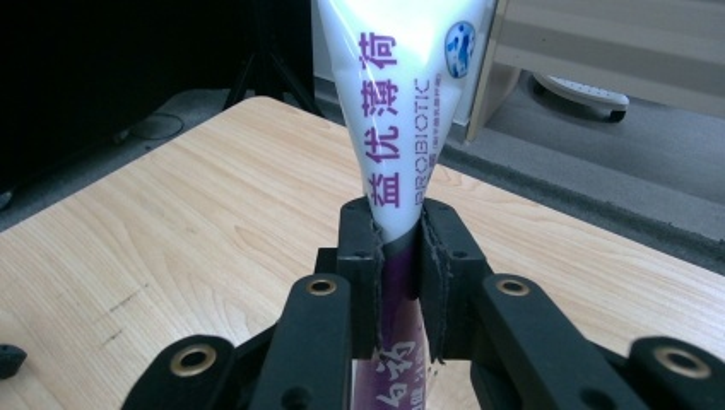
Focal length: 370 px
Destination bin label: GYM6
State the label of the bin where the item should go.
Bin GYM6

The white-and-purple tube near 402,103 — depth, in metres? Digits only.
0.08

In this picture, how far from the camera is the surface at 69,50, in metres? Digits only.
1.13

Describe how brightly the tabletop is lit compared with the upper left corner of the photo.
The tabletop is well lit, while the upper left corner is very dark.

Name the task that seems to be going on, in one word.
Grasping

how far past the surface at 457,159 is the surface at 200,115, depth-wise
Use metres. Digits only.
0.22

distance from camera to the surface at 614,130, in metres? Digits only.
1.50

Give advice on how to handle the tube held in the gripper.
Hold it firmly enough that it doesn't slip, but avoid squeezing so hard that the contents are forced out.

